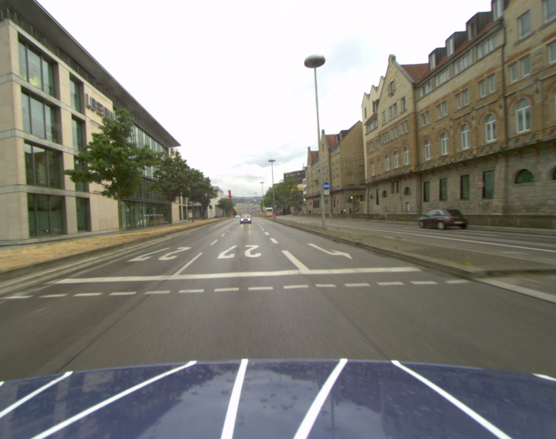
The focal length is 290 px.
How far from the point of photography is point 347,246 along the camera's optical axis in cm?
1374

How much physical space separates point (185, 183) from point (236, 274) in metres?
30.1

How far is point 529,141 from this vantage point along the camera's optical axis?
77.2ft

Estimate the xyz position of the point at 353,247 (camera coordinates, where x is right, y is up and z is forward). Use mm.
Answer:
(3172, -1194, 13292)

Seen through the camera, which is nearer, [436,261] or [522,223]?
[436,261]

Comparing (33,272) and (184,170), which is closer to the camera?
(33,272)

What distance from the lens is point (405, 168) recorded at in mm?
39415

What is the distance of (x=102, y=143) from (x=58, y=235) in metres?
9.02

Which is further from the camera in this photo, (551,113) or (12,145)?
(551,113)

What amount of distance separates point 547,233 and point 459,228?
4.06m

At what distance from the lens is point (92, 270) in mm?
9126

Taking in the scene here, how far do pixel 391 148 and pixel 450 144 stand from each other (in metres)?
11.2

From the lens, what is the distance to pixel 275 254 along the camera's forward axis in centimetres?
1160

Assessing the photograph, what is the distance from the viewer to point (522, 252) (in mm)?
11135

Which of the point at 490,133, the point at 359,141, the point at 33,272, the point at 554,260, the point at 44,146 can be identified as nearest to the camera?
the point at 33,272

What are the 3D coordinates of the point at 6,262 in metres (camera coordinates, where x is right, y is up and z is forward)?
(-8.80, -1.39, 8.54)

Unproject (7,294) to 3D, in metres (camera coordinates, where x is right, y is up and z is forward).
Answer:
(-5.83, -1.60, 5.68)

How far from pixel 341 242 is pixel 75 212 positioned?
22.2 m

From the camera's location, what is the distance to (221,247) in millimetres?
14470

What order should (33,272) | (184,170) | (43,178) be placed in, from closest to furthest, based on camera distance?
(33,272), (43,178), (184,170)

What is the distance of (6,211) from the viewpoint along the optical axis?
17539mm

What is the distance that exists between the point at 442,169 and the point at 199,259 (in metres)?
30.6

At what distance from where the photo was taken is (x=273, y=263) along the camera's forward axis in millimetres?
9560
